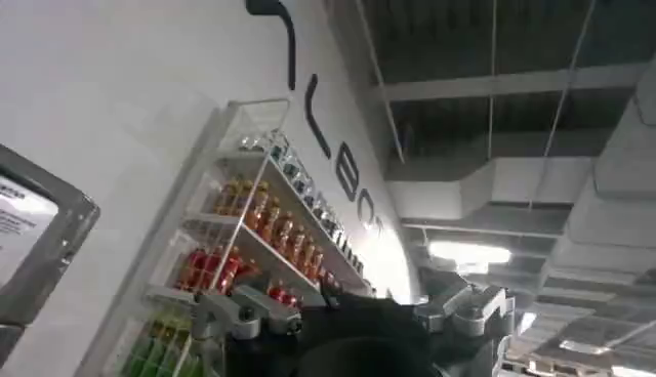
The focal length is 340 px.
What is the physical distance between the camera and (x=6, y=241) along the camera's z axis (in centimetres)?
28.6

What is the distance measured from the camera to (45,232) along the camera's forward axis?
12.25 inches

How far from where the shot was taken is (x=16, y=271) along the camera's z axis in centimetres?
29.5

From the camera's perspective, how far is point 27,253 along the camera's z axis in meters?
0.300

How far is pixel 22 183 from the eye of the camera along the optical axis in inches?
11.49

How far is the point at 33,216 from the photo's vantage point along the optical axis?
302 millimetres
